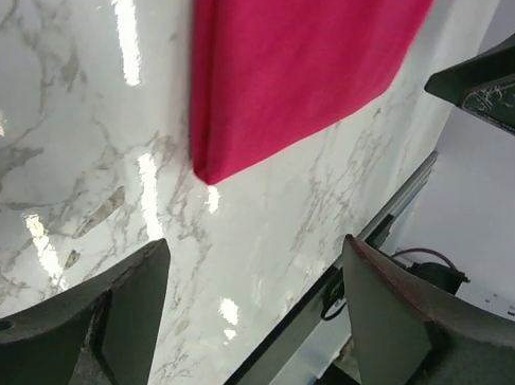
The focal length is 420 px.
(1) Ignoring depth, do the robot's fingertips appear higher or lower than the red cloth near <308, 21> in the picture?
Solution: The robot's fingertips are lower in the picture.
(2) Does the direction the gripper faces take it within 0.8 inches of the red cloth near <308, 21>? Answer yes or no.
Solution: no
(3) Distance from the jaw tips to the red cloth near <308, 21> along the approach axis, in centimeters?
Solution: 9.2 centimeters more.
